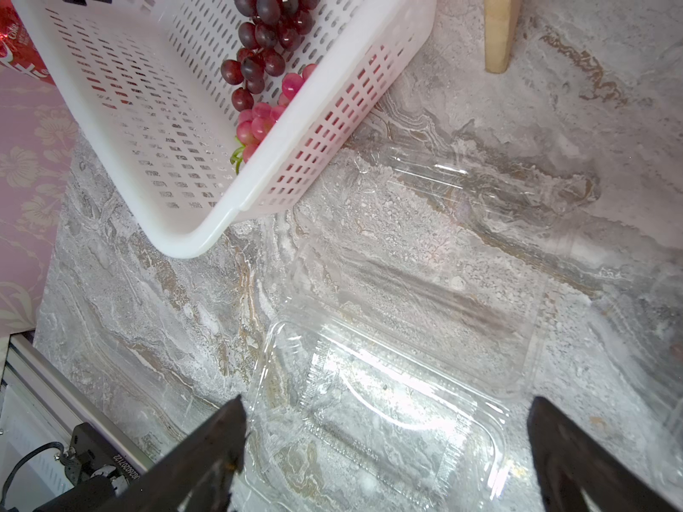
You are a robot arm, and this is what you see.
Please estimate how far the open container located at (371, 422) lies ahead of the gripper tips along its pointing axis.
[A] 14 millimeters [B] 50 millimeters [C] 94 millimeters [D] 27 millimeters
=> [C]
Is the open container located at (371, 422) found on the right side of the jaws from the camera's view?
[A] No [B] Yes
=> [A]
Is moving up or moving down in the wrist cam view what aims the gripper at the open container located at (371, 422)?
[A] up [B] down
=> [B]
